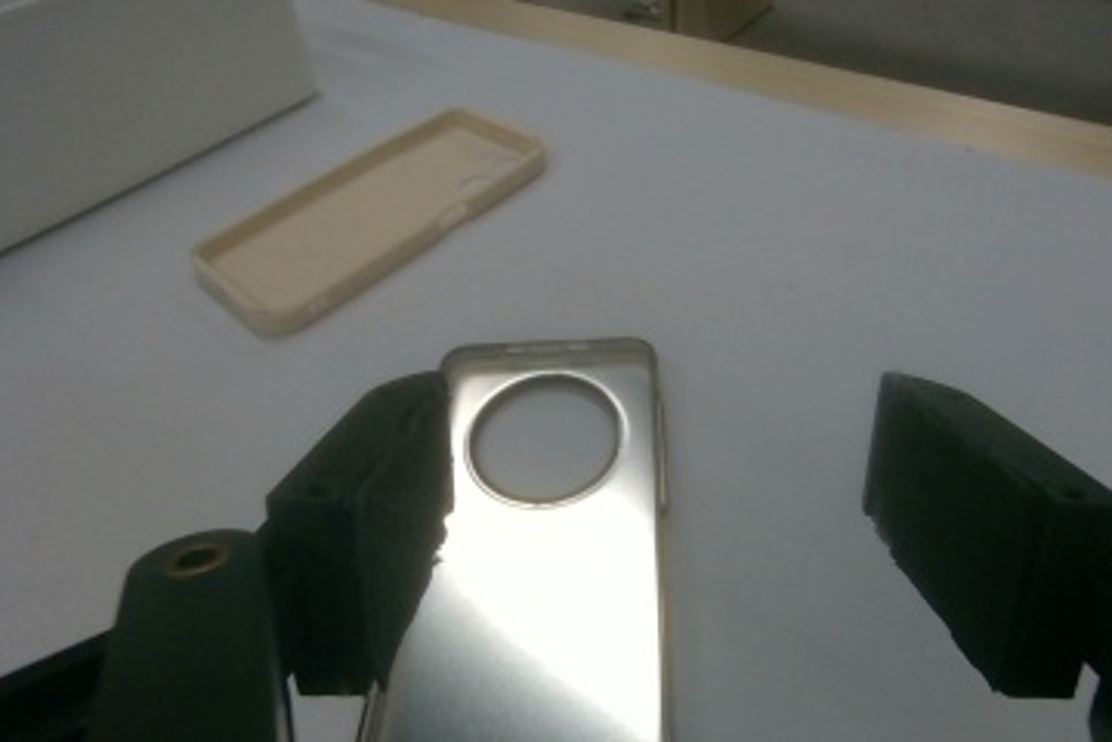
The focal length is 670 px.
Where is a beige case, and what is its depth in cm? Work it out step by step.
Position in the image: (313, 248)
Edge pixels: (223, 301), (522, 134)
Size in pixels = sqrt((522 - 223)**2 + (301 - 134)**2) = 342 px
True size ~ 17.1 cm
Depth = focal length * true size / size in pixels = 670 * 17.1 / 342 = 33.5 cm
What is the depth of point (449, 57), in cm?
45.0
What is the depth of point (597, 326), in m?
0.271
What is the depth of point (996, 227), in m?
0.294
